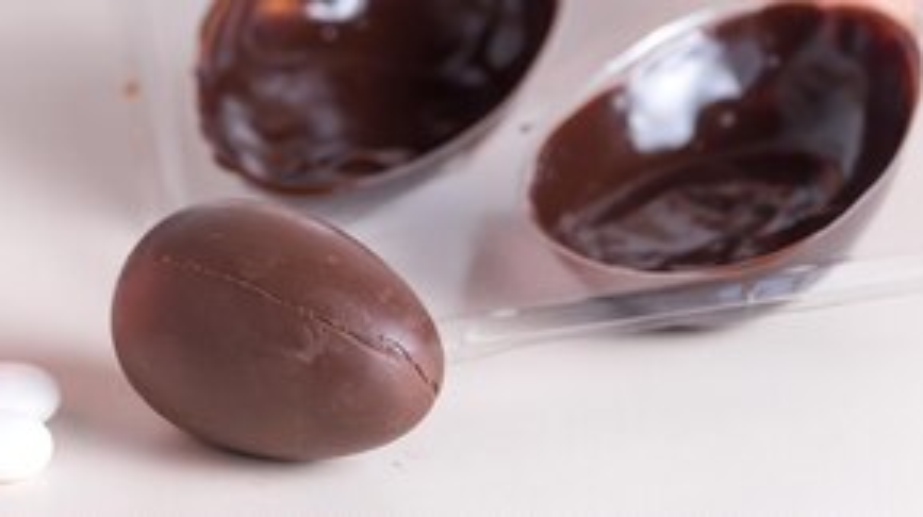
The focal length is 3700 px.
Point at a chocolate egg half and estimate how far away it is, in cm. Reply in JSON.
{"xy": [732, 142], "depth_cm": 79.7}
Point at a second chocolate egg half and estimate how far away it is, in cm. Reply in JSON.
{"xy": [372, 43], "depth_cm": 85.8}
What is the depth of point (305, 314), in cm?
69.1
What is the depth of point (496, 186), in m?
0.793
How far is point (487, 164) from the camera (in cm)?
80.3
